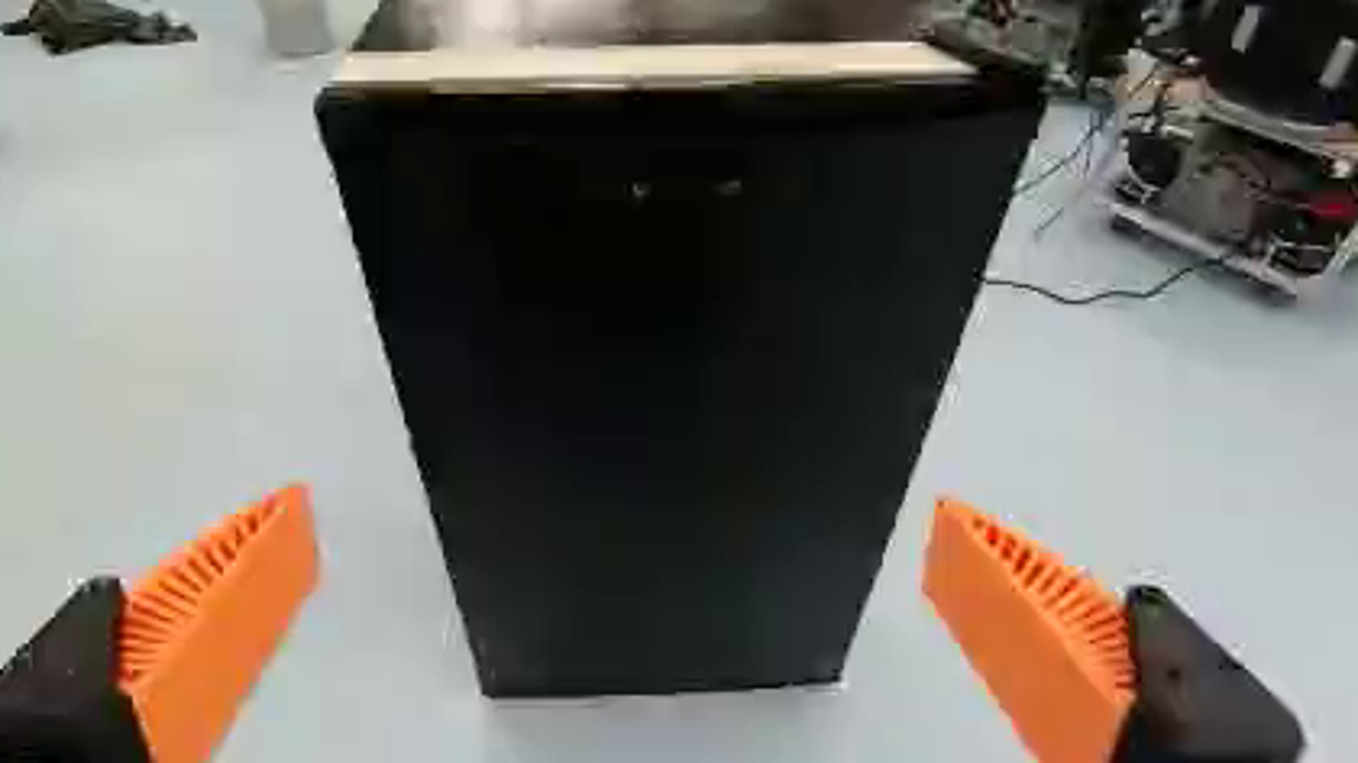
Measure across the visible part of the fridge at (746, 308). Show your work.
Physical size: about 45.7 cm
Edges: (372, 314), (970, 306)
Size in the image = sqrt((970 - 372)^2 + (314 - 306)^2) = 598 px
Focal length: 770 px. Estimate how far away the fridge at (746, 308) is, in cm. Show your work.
Distance from the camera = focal length * physical size / size in the image = 770 * 45.7 / 598 = 58.8 cm
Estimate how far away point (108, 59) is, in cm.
271.2
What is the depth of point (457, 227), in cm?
53.5
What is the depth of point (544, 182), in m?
0.515
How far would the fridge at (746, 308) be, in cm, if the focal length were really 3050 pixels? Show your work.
Distance from the camera = focal length * physical size / size in the image = 3050 * 45.7 / 598 = 233.1 cm
